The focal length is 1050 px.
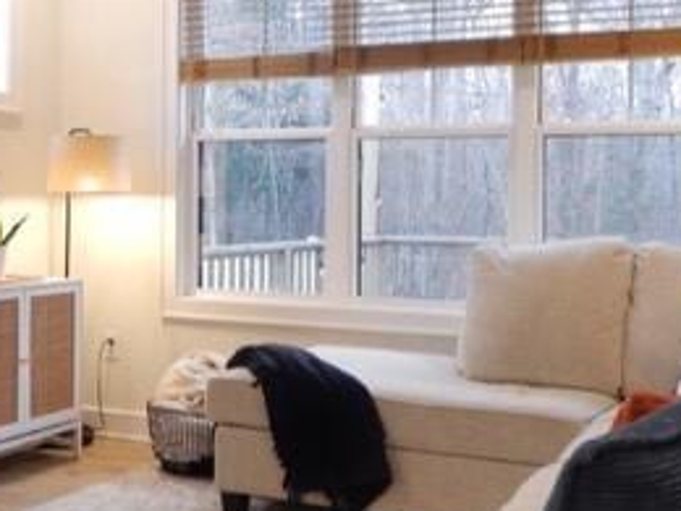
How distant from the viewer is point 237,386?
362 centimetres

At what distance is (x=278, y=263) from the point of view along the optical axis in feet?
15.6

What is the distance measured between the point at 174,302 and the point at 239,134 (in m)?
0.83

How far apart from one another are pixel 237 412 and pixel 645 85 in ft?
6.57

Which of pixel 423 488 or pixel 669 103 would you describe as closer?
pixel 423 488

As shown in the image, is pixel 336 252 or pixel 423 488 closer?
pixel 423 488

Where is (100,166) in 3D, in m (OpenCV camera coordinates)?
(-1.06, -0.39, 4.54)

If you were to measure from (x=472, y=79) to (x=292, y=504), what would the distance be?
6.07 ft

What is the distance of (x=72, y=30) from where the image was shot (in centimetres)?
500

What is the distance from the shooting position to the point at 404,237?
4525 mm

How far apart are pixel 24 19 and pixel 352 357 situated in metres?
2.24

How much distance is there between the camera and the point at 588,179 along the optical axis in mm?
4222

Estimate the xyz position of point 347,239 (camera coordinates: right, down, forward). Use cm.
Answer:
(2, -7, 457)

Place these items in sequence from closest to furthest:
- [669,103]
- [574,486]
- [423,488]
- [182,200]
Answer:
1. [574,486]
2. [423,488]
3. [669,103]
4. [182,200]

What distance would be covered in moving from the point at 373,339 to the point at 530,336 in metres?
0.95

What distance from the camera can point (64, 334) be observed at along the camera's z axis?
4463mm

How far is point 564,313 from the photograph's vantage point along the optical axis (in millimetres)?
3652

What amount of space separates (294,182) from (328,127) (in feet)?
0.99

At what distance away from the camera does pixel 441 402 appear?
11.1 ft

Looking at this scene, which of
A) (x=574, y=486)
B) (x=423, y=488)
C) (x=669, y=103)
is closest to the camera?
(x=574, y=486)

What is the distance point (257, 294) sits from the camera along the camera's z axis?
15.6 ft

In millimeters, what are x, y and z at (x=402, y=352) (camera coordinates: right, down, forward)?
(241, 385, 4299)
